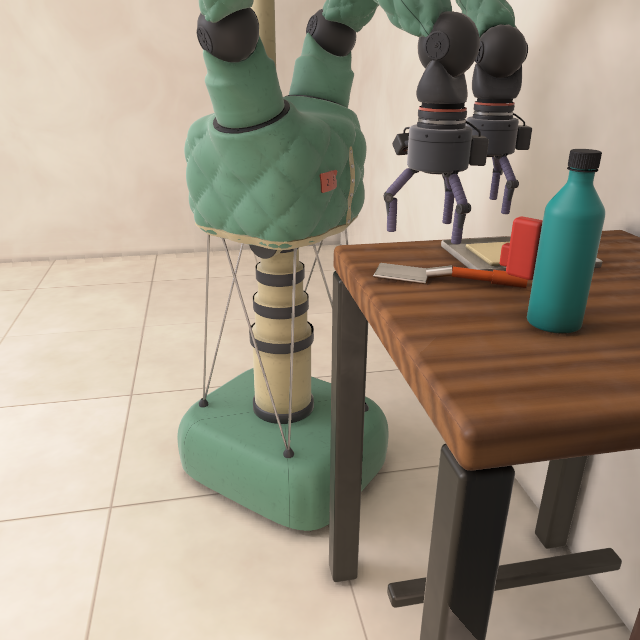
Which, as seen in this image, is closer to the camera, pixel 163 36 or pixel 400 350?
pixel 400 350

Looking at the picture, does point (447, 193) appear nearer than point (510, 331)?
No

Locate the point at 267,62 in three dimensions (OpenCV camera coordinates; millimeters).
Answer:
(-104, -509, 1158)

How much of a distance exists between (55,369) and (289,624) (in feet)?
4.81

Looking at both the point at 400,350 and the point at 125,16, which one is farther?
the point at 125,16

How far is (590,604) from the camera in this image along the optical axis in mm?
1315

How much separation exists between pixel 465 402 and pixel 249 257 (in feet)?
9.85

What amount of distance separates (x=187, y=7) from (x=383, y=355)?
2114 mm

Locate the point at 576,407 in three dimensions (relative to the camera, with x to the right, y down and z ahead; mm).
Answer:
(257, 88, 586)

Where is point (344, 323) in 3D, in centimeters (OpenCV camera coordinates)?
(4.5, 0.6, 108.4)

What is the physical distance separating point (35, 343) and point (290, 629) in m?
1.76

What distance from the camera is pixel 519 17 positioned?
58.92 inches

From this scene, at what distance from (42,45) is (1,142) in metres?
0.56

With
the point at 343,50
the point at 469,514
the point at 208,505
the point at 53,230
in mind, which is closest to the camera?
the point at 469,514

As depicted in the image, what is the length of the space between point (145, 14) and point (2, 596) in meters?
2.79

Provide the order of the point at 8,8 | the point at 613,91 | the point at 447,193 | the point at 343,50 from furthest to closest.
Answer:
the point at 8,8 → the point at 343,50 → the point at 613,91 → the point at 447,193

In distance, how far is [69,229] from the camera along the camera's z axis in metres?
3.39

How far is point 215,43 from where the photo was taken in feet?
3.56

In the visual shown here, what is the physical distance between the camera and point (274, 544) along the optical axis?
147.1cm

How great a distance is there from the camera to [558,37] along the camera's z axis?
134.3 centimetres

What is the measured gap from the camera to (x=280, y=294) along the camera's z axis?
4.819 feet

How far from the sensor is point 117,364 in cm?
230.8

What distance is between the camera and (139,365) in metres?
2.30
